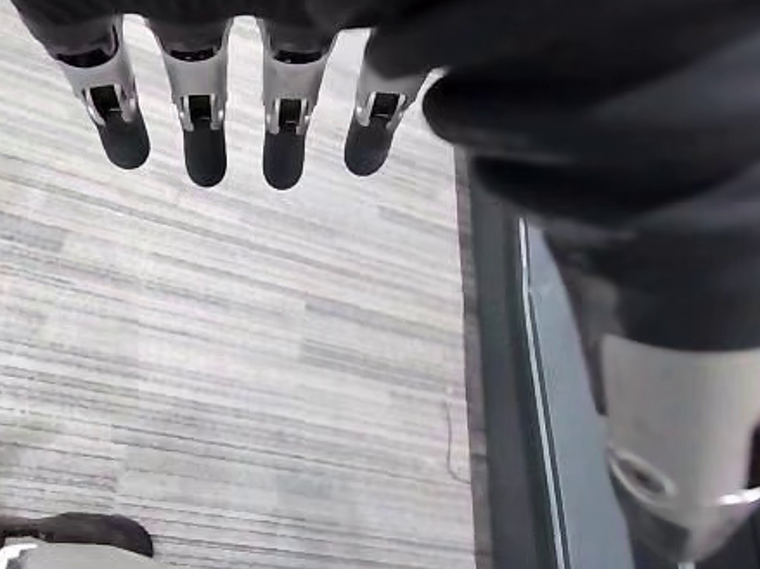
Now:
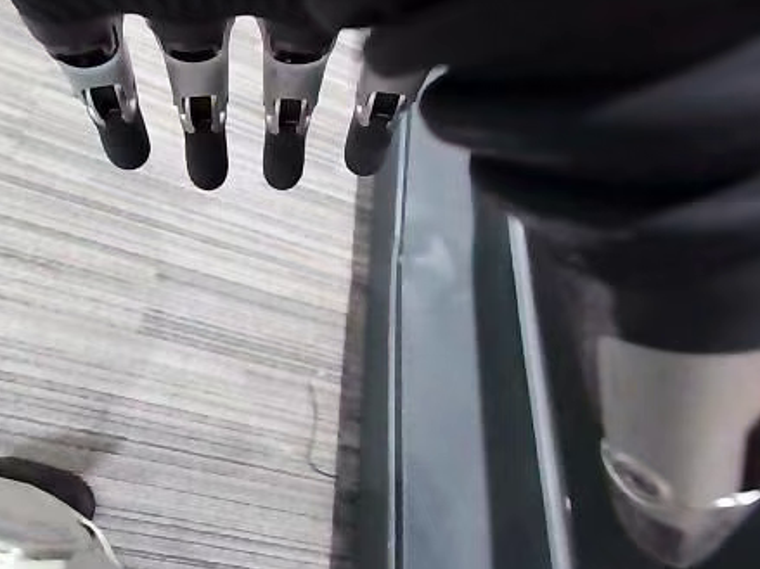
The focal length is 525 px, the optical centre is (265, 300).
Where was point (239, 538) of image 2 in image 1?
[402, 541]
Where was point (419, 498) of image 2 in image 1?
[575, 505]
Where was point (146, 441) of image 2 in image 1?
[318, 459]
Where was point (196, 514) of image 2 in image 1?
[366, 522]
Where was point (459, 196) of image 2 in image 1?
hidden
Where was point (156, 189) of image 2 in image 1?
[294, 226]
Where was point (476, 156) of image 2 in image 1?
on the gripper
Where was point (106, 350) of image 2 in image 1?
[276, 378]
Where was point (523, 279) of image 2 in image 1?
hidden
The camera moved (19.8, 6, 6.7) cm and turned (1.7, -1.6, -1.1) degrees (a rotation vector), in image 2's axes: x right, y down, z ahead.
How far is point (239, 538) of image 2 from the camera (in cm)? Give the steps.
Match in image 1: (402, 541)
Lens distortion: small
With the camera's turn undone = (402, 541) rotated by (-1.7, 1.6, 1.1) degrees = (415, 565)
Parallax in x = 415 - 239 = 176 px
Pixels from centre = 415 - 265 = 150 px
Depth = (focal length * move right - pixels from centre * move ahead) / parallax = (525 * 19.8 - 150 * 6.7) / 176 = (10395 - 1005) / 176 = 9390 / 176 = 53.4 cm
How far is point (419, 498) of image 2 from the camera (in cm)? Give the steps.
Match in image 1: (575, 505)
Lens distortion: small
With the camera's turn undone = (575, 505) rotated by (-1.7, 1.6, 1.1) degrees = (595, 533)
Parallax in x = 595 - 419 = 176 px
Pixels from centre = 595 - 265 = 330 px
Depth = (focal length * move right - pixels from centre * move ahead) / parallax = (525 * 19.8 - 330 * 6.7) / 176 = (10395 - 2211) / 176 = 8184 / 176 = 46.5 cm
